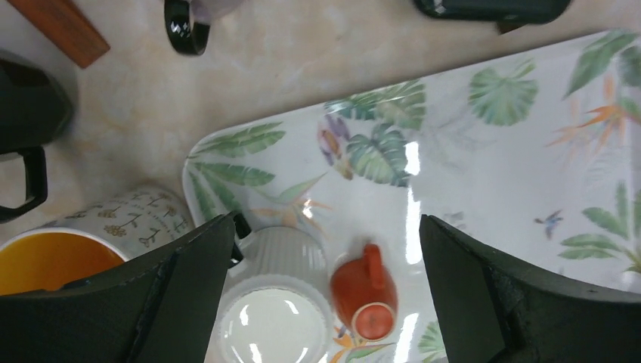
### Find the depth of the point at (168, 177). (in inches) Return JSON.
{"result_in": 11.4}

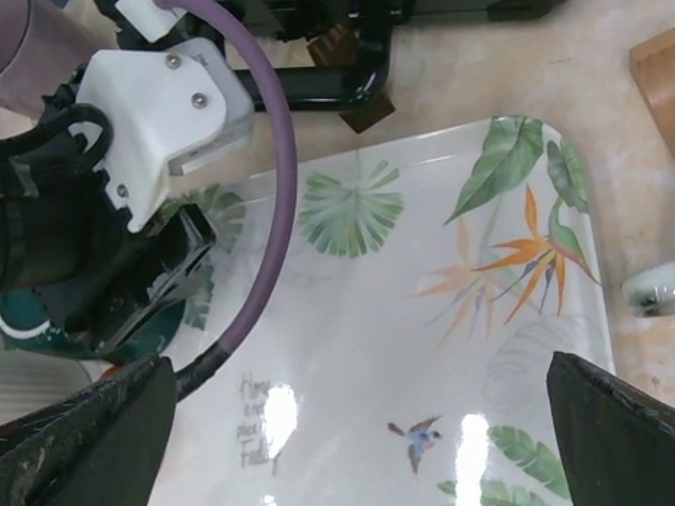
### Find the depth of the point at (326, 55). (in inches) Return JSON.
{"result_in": 16.0}

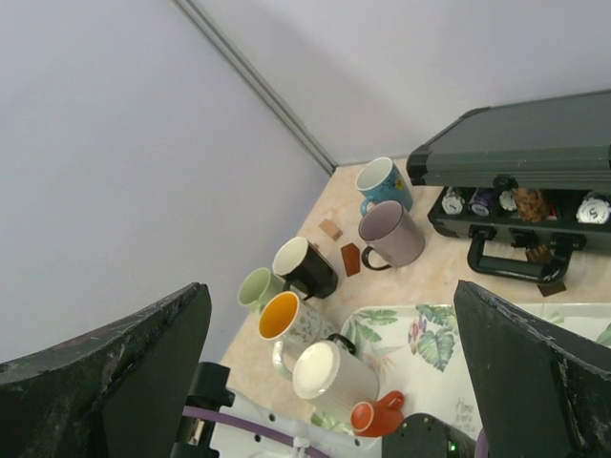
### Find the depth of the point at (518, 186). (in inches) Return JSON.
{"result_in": 19.3}

